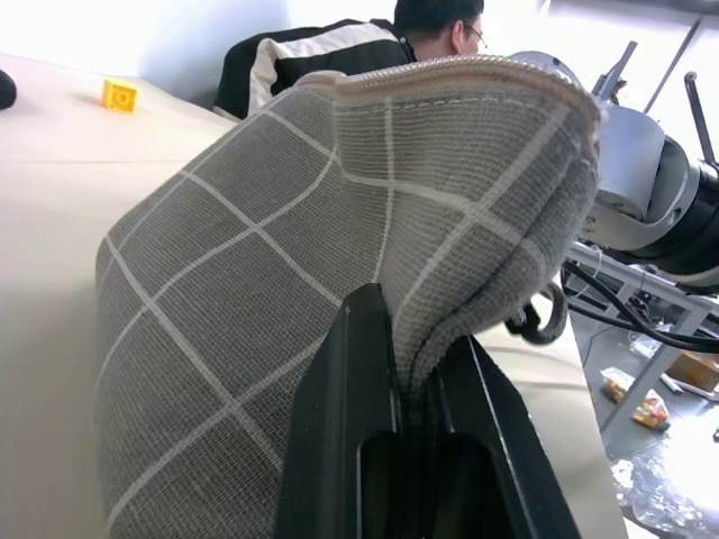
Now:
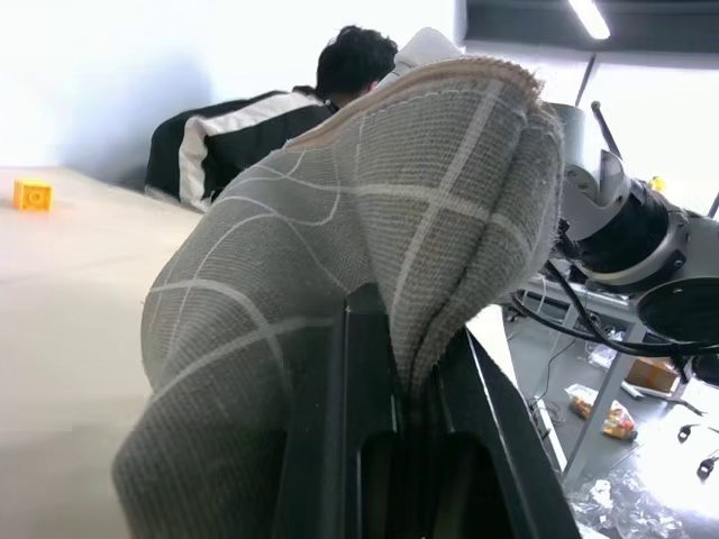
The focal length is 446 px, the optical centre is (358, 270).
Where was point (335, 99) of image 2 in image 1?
[411, 37]
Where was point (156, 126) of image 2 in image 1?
[230, 46]
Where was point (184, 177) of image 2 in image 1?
[254, 100]
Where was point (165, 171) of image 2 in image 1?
[235, 93]
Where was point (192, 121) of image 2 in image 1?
[265, 43]
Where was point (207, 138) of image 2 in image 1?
[277, 62]
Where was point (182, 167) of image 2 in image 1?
[252, 89]
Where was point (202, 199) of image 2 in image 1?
hidden
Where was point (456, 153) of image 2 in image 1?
moved
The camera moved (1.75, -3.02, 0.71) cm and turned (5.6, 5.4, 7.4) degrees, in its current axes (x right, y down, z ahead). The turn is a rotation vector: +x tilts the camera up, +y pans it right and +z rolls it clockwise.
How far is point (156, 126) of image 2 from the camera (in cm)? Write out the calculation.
In image 1: (230, 46)
Lens distortion: small
With the camera's turn undone = (230, 46) rotated by (-5.6, -5.4, -7.4) degrees = (164, 112)
Shift in y = 112 - 126 = -14 px
Pixels from centre = 112 - 270 = -158 px
Depth = (focal length * move down - pixels from centre * move ahead) / shift = (446 * (-3.02) - (-158) * 0.71) / (-14) = (-1346.92 - (-112.18)) / (-14) = -1234.74 / (-14) = 88.2 cm
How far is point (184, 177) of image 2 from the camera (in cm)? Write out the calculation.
In image 1: (254, 100)
Lens distortion: small
With the camera's turn undone = (254, 100) rotated by (-5.6, -5.4, -7.4) degrees = (194, 161)
Shift in y = 161 - 177 = -16 px
Pixels from centre = 161 - 270 = -109 px
Depth = (focal length * move down - pixels from centre * move ahead) / shift = (446 * (-3.02) - (-109) * 0.71) / (-16) = (-1346.92 - (-77.39)) / (-16) = -1269.53 / (-16) = 79.3 cm
